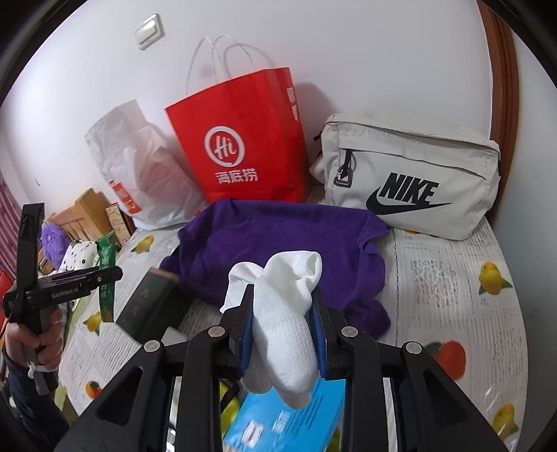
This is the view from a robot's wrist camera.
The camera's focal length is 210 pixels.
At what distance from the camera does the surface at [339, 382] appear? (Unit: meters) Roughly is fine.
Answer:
0.15m
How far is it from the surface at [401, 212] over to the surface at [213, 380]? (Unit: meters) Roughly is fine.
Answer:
0.34m
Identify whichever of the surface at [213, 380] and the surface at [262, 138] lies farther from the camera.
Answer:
the surface at [262, 138]
